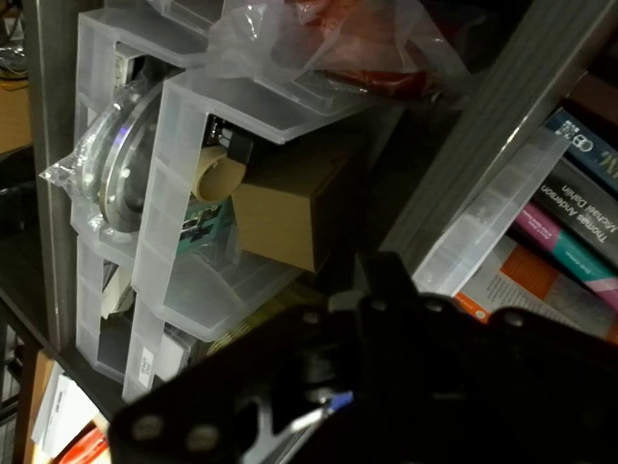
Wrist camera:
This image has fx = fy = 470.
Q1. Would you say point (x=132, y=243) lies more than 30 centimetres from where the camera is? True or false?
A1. true

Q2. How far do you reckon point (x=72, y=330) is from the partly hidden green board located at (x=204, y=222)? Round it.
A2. 37 centimetres

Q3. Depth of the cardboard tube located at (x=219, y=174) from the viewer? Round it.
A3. 48 centimetres

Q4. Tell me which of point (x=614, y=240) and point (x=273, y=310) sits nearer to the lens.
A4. point (x=614, y=240)

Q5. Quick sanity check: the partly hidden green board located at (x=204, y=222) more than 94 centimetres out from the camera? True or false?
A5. false

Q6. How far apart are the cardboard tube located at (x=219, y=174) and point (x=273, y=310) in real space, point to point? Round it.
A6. 24 centimetres

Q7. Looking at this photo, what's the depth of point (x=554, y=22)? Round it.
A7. 19 centimetres

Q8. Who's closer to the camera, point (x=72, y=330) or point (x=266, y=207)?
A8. point (x=266, y=207)

